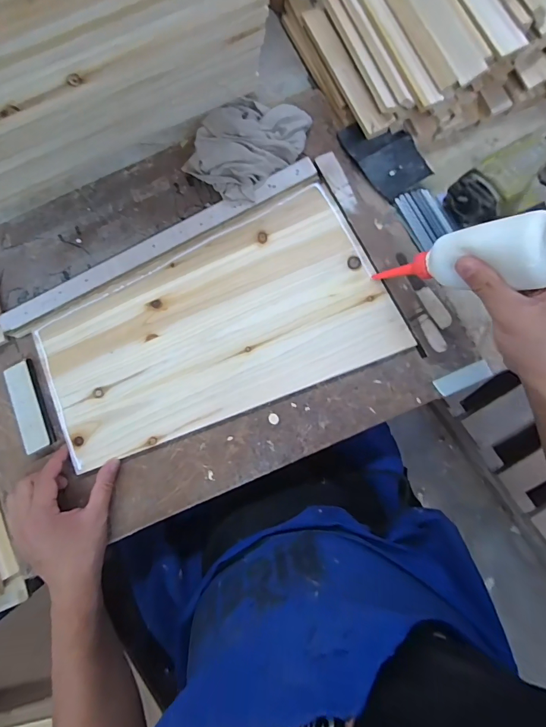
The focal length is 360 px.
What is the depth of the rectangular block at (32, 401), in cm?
45.9
